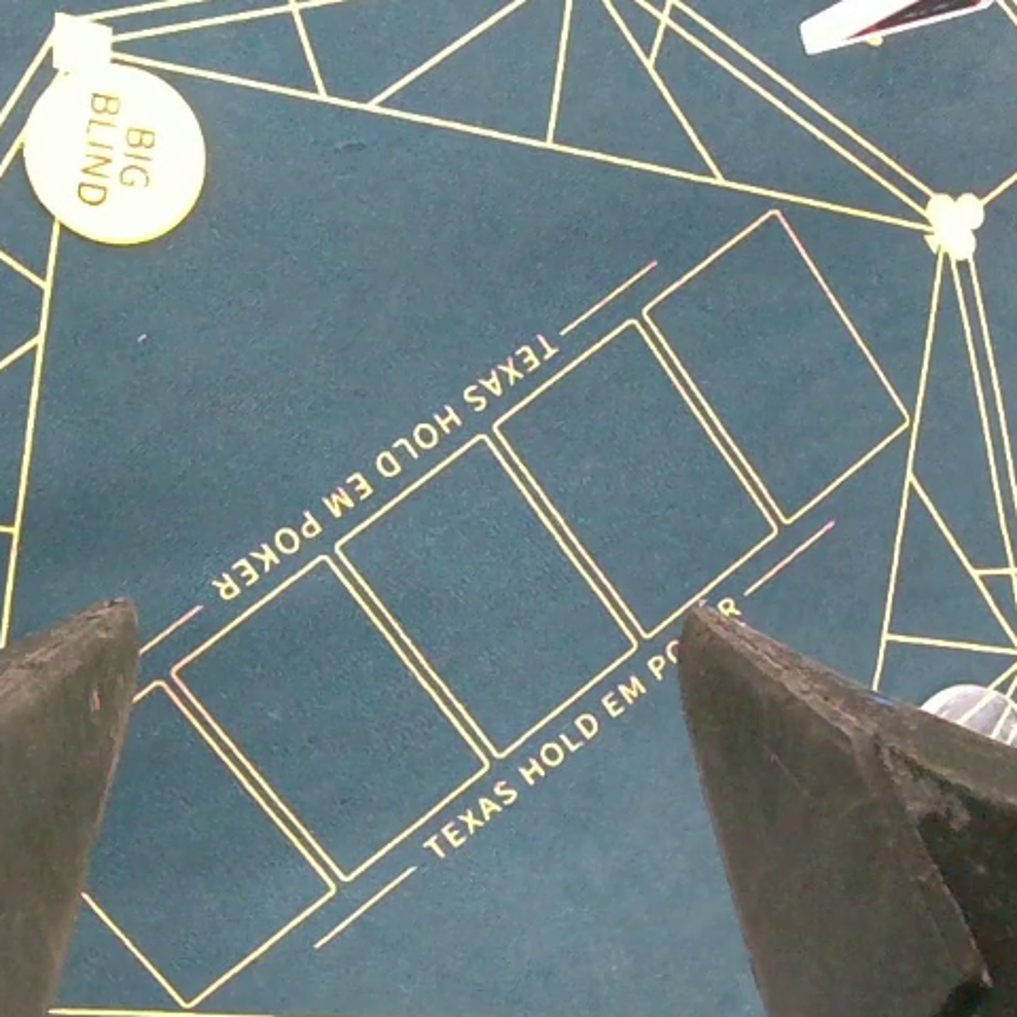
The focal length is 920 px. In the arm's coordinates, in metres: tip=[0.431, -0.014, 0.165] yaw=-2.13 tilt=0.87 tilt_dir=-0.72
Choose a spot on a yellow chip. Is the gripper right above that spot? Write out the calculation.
Yellow chip: pixel (113, 138)
Going straight down, the gripper lands at: (328, 564)
Offset right in the image ≈ -0.063 m
Offset up in the image ≈ 0.126 m
Image right, in the arm's axes = (cos(yaw), sin(yaw)) = (cos(-2.13), sin(-2.13)) = (-0.531, -0.848)
Image up, in the arm's axes = (-sin(yaw), cos(yaw)) = (0.848, -0.531)
Move = offset right × image right + offset up × image up = -0.063 × (-0.531, -0.848) + 0.126 × (0.848, -0.531) = (0.140, -0.013) m
Target = tip + move = (0.431, -0.014) + (0.140, -0.013) = (0.571, -0.027) m
Distance to move = √(0.140² + (-0.013)²) = 0.141 m
Lined up (within 0.02 m)? 0.141 ≥ 0.02, so no
